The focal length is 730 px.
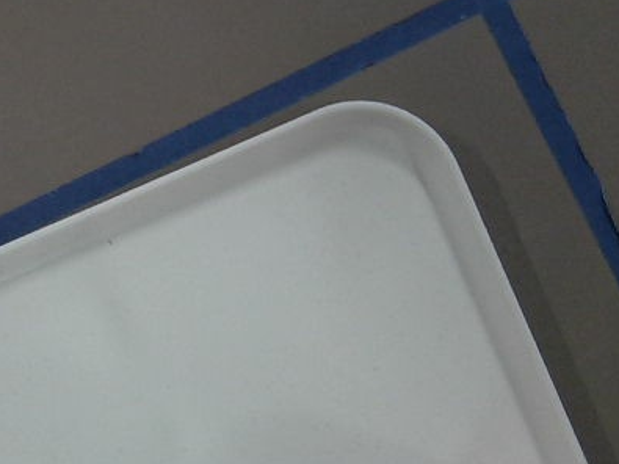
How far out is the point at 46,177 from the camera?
0.827 feet

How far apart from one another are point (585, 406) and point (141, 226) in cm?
16.2

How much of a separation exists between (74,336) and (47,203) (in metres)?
0.048

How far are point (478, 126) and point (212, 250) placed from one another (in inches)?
3.95

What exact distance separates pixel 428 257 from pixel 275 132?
2.63 inches

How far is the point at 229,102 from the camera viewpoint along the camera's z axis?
0.255m

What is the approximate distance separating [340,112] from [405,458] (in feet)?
0.388

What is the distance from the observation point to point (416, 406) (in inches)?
9.76

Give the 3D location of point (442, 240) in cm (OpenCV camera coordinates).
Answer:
(4.5, 0.3, 25.1)

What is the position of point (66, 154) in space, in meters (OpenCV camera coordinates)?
(-0.086, -0.028, 0.253)

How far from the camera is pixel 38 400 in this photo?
9.69 inches

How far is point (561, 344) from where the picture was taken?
9.90 inches

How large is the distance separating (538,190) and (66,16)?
0.574ft

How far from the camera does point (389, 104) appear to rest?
10.06 inches

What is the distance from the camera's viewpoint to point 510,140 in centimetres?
25.5

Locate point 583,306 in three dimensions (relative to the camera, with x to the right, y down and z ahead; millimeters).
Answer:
(92, 25, 252)

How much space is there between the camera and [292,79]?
0.255 metres

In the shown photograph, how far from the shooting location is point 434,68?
257mm
